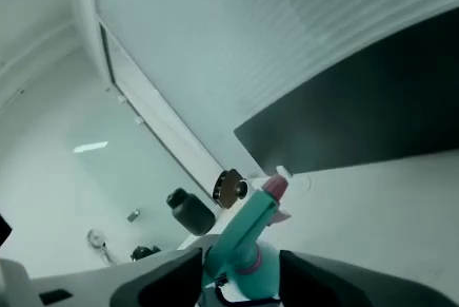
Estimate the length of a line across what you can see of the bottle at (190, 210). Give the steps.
Real size ≈ 12.4 cm
Edges: (180, 222), (200, 201)
Apparent size = √((200 - 180)² + (222 - 201)²) = 29 px
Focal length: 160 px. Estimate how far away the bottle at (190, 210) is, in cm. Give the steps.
Depth = focal length × real size / apparent size = 160 × 12.4 / 29 = 68.4 cm
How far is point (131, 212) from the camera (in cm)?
144.9
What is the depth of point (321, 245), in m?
0.275
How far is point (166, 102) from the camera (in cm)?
85.9
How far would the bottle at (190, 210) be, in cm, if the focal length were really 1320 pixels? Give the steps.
Depth = focal length × real size / apparent size = 1320 × 12.4 / 29 = 564.4 cm
